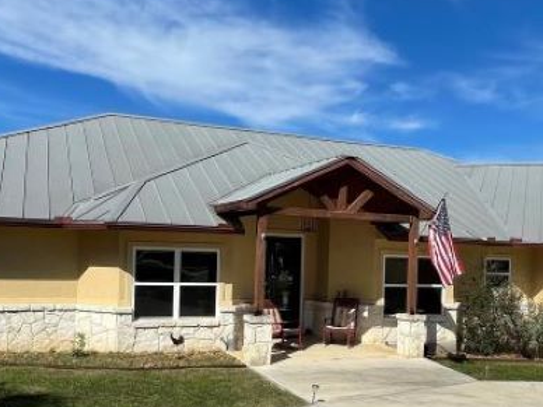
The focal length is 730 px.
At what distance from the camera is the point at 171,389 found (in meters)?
11.7

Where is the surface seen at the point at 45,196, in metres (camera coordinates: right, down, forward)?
(-4.79, -0.14, 16.05)

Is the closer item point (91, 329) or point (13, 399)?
point (13, 399)

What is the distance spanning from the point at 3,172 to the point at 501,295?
39.1 feet

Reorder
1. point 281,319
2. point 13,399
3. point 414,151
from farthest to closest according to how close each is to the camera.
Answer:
point 414,151 > point 281,319 > point 13,399

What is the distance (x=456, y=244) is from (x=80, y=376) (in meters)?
9.57

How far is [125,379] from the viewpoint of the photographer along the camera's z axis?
12435 millimetres

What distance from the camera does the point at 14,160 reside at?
56.4 ft

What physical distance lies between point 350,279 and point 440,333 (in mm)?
2589

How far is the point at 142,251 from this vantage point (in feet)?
51.4

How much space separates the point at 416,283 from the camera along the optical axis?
641 inches

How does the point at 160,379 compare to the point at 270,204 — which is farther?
the point at 270,204

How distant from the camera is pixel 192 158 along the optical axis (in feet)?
63.4

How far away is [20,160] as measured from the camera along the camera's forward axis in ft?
56.5

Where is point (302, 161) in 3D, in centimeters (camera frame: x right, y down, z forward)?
(90, -115, 2027)

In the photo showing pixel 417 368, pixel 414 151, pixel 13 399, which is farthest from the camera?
pixel 414 151

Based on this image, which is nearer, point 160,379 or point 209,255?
point 160,379

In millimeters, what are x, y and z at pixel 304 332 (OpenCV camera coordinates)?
(819, 3119, 17718)

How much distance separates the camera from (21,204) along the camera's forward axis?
15.5 meters

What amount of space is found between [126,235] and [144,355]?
98.2 inches

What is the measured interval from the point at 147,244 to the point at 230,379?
4.20m

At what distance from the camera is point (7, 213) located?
15.1m

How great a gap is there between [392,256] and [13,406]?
393 inches
